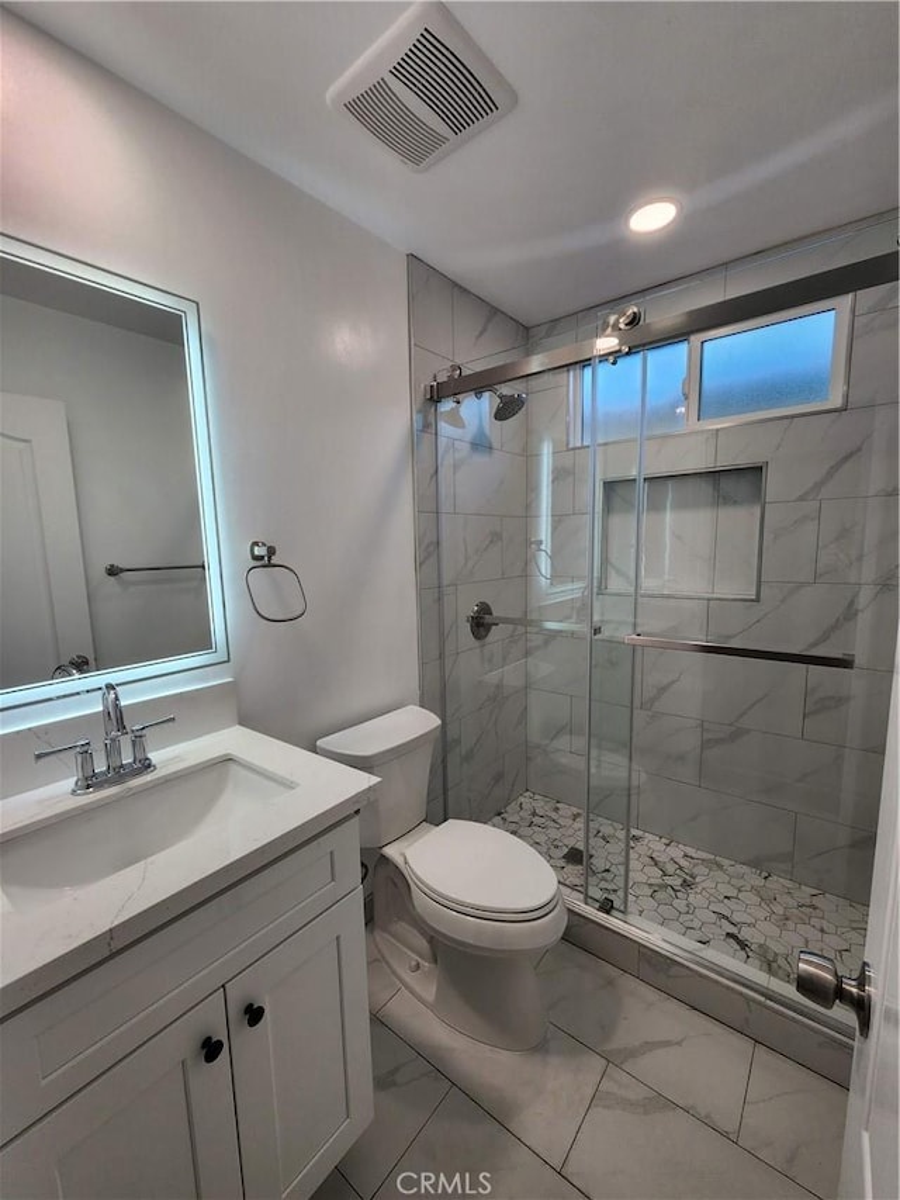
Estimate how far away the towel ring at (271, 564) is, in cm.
140.9
